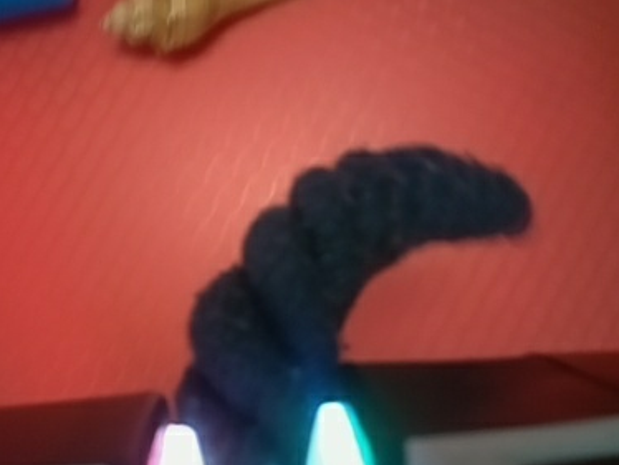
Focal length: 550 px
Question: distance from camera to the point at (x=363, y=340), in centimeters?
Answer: Maybe 22.1 cm.

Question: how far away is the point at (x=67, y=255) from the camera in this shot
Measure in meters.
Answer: It's about 0.220 m away.

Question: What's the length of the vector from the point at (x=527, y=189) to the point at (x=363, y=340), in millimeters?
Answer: About 89 mm, straight-line.

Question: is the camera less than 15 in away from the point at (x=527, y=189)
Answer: yep

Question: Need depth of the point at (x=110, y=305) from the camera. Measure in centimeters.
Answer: I'd estimate 21.9 cm.

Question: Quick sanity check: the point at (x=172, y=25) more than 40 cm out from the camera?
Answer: nope

